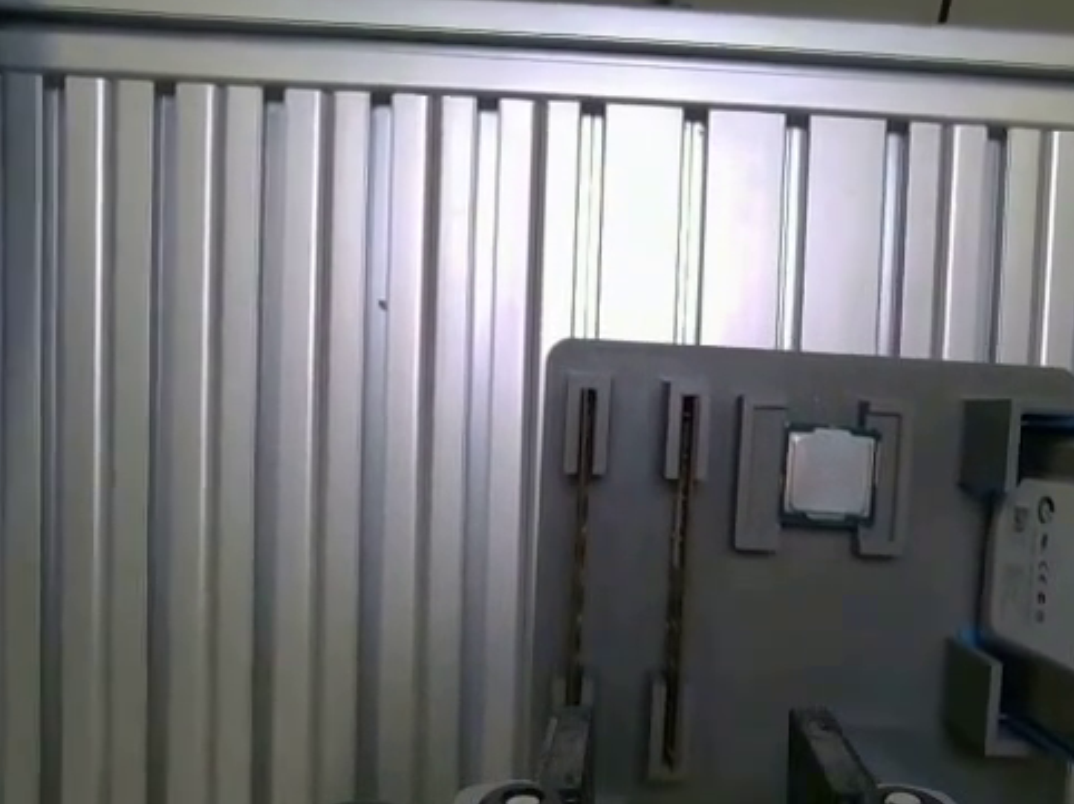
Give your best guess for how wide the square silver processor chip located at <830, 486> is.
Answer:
~3.3 centimetres
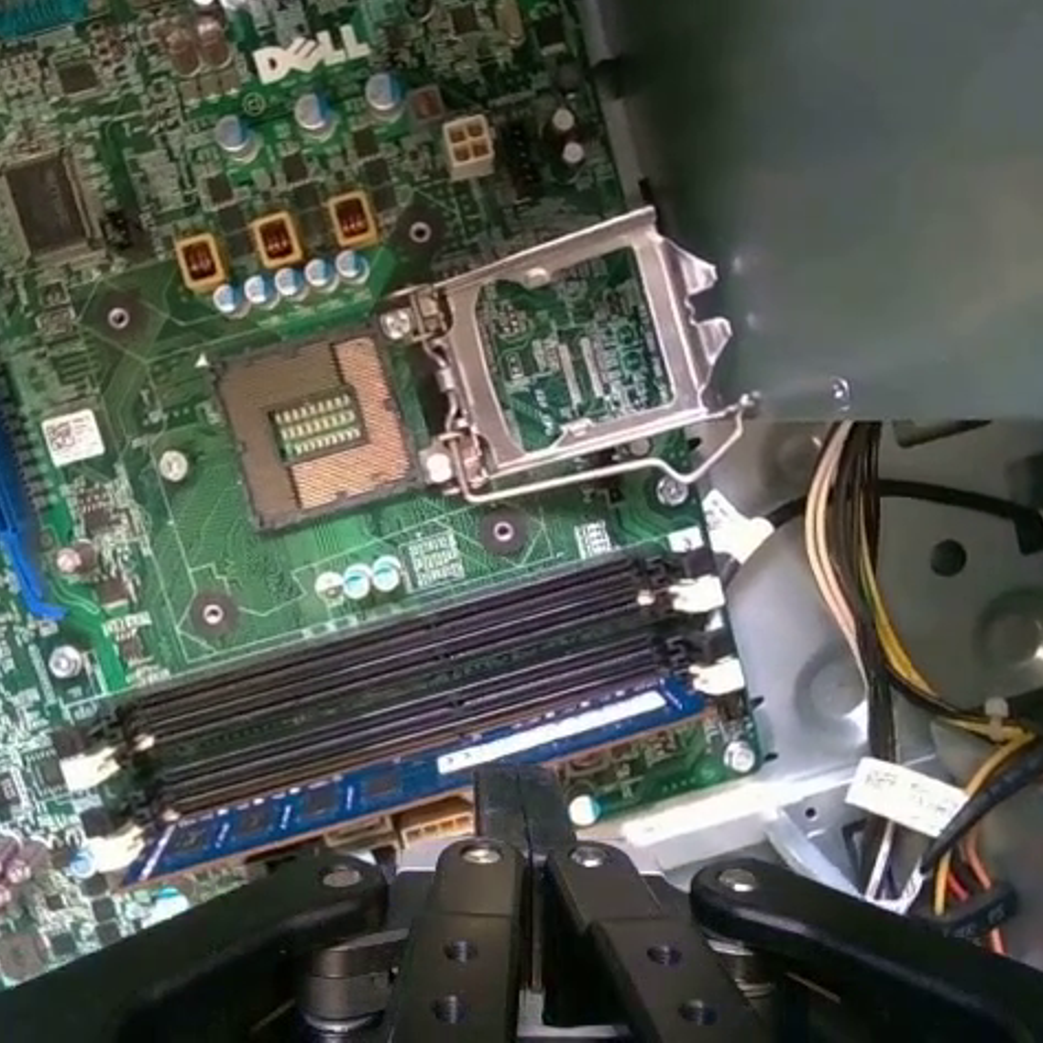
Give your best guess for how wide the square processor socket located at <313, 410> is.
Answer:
~3.9 centimetres
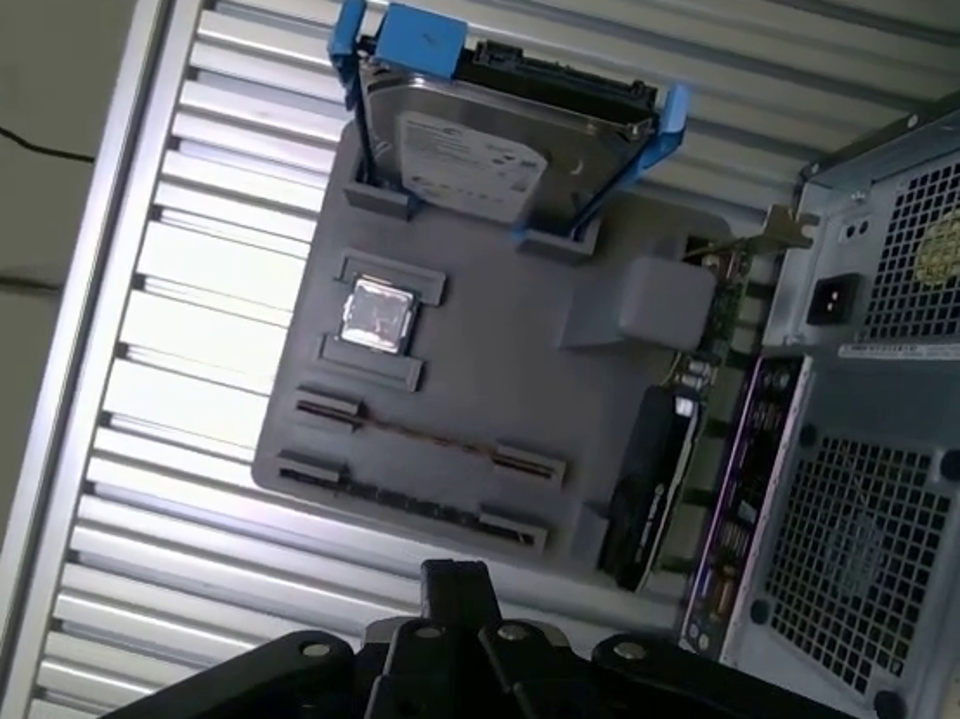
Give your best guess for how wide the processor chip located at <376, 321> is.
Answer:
~3.6 centimetres
